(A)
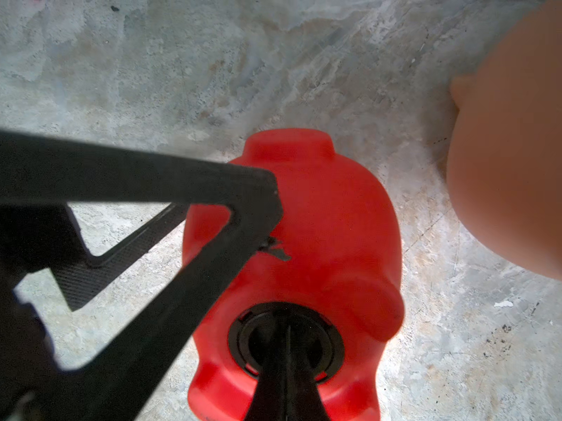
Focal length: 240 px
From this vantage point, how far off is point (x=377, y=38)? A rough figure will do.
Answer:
Roughly 154 mm from the viewpoint.
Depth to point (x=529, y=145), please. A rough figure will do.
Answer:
Depth: 82 mm.
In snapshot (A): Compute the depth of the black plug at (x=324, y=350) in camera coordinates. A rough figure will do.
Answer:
Estimated at 84 mm.
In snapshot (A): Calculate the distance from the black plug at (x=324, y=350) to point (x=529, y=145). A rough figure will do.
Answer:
The distance is about 98 mm.
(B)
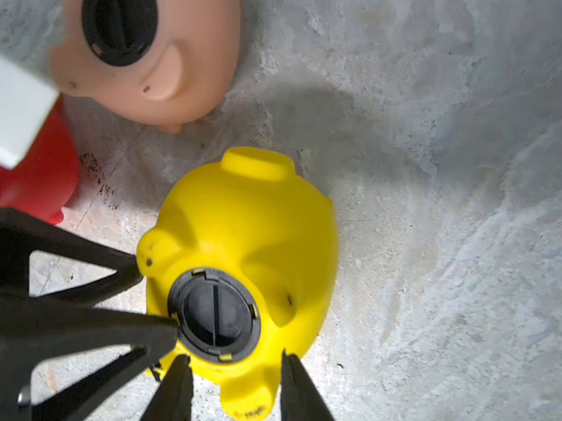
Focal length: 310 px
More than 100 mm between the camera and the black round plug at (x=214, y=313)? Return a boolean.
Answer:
true
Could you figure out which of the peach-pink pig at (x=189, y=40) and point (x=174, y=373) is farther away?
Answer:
The peach-pink pig at (x=189, y=40) lies farther out.
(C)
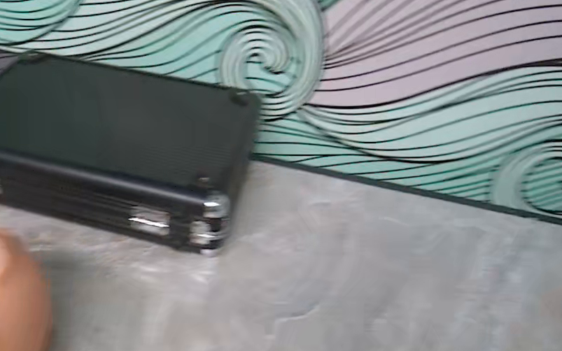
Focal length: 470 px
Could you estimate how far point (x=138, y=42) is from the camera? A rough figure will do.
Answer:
Somewhere near 563 mm.
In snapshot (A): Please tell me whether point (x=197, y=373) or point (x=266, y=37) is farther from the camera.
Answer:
Farther: point (x=266, y=37)
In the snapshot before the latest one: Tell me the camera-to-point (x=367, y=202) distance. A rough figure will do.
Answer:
226 mm or so.
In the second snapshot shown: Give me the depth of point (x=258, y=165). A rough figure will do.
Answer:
Roughly 149 mm.
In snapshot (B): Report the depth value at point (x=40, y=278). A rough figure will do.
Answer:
It's 254 mm away.
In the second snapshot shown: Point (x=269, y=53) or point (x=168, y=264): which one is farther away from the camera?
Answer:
Point (x=269, y=53) is the more distant one.
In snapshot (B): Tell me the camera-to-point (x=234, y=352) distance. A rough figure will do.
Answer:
Somewhere near 148 mm.
